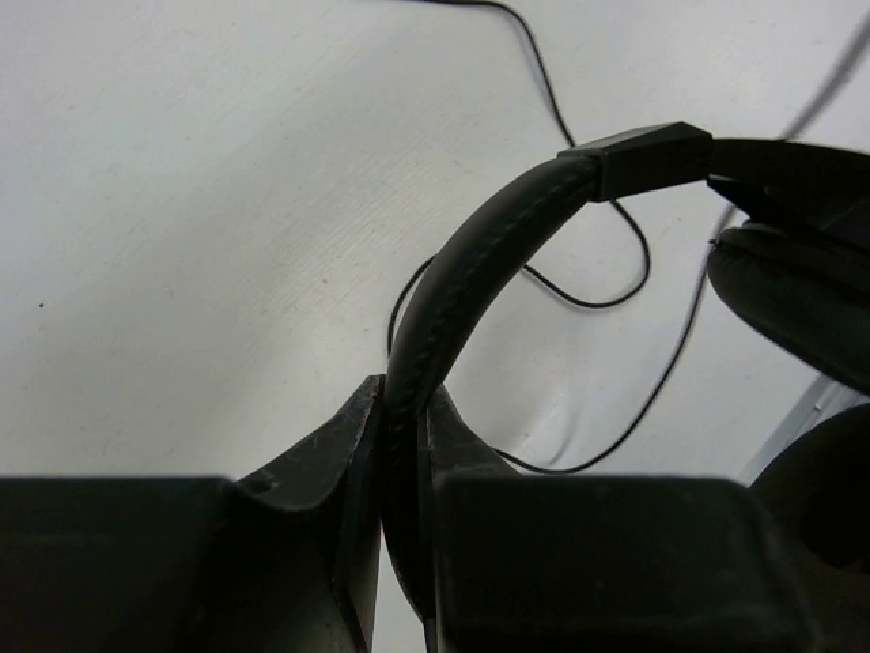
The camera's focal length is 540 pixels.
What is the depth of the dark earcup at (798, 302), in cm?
11.7
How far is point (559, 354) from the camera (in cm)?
34.9
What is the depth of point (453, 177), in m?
0.344
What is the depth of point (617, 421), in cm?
35.4
